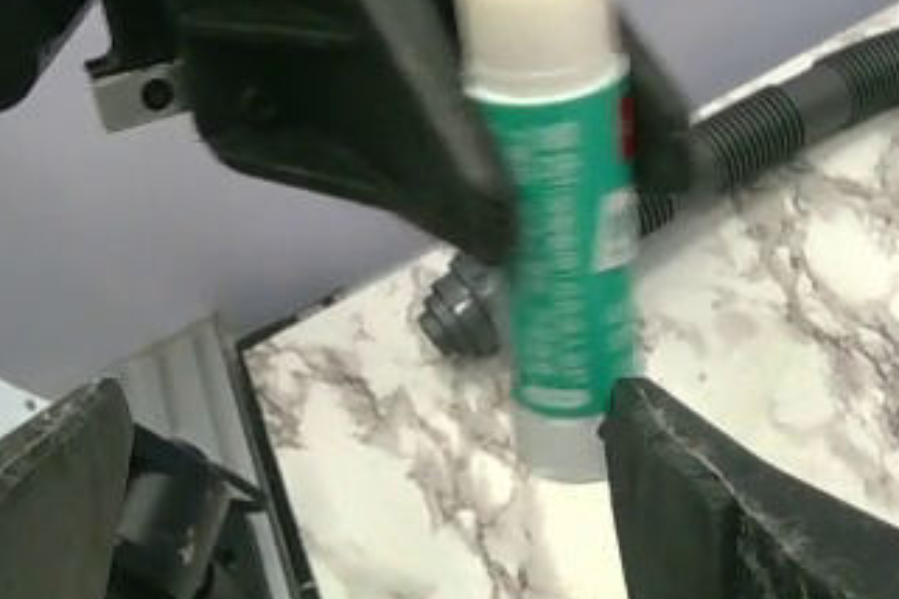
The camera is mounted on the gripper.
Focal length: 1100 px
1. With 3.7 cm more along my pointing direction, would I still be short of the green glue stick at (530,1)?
No
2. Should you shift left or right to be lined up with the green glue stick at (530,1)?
The green glue stick at (530,1)? right.
